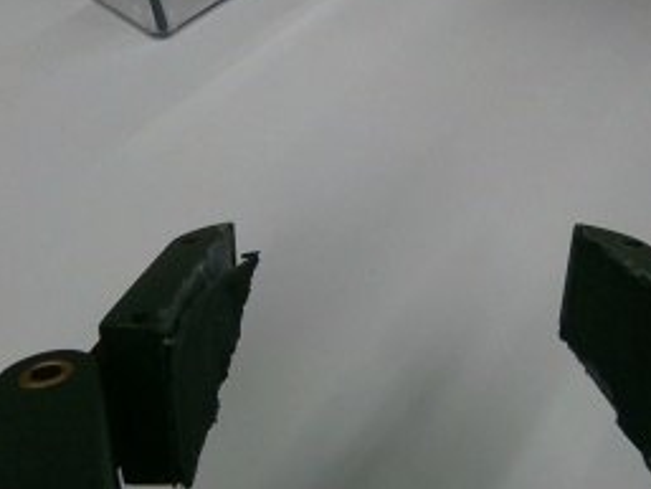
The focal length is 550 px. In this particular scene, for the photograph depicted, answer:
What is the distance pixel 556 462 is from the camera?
157 millimetres

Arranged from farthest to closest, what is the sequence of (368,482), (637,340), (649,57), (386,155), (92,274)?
(649,57)
(386,155)
(92,274)
(368,482)
(637,340)

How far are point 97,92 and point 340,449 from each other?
18.5 centimetres

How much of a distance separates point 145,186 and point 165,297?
0.502 feet

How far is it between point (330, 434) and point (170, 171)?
0.393 ft

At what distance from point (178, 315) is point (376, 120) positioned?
173mm

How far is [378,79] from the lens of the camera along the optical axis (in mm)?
242

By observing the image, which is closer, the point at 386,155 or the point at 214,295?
the point at 214,295

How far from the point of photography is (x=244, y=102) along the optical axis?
0.783 feet

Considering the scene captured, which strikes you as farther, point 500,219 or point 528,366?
point 500,219

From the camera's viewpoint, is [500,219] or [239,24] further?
[239,24]

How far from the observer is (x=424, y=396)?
16.9 cm

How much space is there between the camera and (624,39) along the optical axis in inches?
9.82

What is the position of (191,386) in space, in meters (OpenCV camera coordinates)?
(-0.018, 0.019, 0.077)

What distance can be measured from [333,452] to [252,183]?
10.4 cm

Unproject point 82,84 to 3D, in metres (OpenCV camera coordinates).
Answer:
(-0.108, -0.071, 0.248)

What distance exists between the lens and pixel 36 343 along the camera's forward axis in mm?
186

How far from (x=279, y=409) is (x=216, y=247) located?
0.093 metres

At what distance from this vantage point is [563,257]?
192 mm

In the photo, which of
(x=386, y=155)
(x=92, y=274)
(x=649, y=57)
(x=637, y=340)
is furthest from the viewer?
(x=649, y=57)

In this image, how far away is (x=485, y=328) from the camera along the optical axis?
0.180m

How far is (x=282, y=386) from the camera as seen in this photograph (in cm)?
17.3

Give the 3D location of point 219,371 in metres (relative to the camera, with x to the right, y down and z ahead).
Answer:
(-0.017, 0.020, 0.089)
